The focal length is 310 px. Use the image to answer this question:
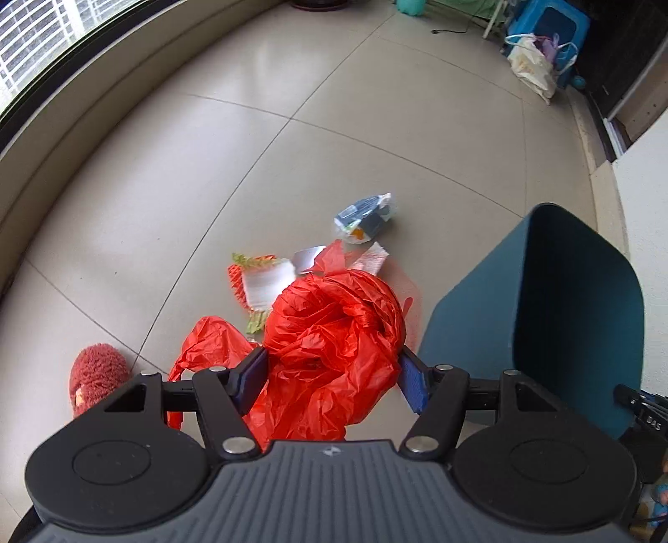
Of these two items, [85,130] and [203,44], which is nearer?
[85,130]

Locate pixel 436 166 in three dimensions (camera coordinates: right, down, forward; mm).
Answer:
(234, -250, 651)

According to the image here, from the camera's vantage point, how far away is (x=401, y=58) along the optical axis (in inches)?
32.45

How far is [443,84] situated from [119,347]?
108.1 centimetres

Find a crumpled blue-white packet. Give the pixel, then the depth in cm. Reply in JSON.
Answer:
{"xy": [365, 217], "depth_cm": 52.6}

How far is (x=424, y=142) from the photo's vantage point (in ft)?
2.22

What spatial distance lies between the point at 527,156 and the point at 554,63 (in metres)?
0.59

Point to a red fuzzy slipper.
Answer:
(97,376)

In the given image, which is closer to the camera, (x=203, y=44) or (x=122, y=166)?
(x=122, y=166)

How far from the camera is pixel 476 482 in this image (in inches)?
1.75

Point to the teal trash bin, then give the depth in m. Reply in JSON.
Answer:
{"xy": [542, 317], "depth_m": 0.408}

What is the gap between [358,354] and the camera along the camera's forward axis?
0.13m

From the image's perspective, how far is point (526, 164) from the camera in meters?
0.70

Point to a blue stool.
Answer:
(572,25)

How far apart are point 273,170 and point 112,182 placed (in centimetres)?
39.5

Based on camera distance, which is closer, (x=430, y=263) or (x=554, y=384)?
(x=554, y=384)

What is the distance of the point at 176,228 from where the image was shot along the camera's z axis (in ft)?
1.77

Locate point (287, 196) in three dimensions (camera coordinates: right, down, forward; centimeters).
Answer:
(-9.0, -15.2, 58.4)

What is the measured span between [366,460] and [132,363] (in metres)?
0.54

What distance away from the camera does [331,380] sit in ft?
0.44

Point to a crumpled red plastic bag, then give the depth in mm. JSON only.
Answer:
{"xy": [334, 329], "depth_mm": 142}

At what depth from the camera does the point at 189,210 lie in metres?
0.56
